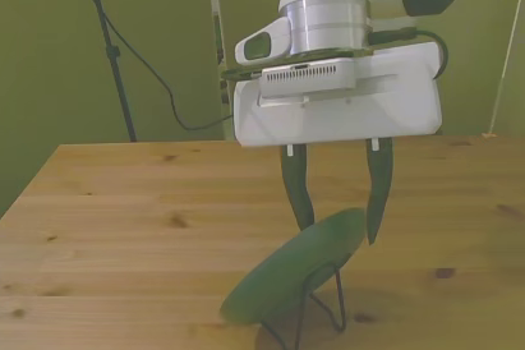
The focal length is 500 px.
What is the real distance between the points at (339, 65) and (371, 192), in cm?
11.8
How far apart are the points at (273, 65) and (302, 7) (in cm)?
6.0
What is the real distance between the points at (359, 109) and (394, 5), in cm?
14.1
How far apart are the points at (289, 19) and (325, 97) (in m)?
0.077
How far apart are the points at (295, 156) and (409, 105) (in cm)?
11.9
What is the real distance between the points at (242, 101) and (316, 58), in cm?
9.0
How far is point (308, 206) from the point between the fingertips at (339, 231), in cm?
4.2
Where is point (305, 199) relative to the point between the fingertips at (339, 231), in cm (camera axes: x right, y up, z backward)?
-3.2, 3.0, -1.4
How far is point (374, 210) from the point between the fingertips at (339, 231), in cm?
4.7
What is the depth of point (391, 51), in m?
0.430
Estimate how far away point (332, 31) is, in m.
0.429
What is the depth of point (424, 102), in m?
0.421
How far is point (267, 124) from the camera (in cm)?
48.6
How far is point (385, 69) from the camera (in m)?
0.436
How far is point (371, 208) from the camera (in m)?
0.456
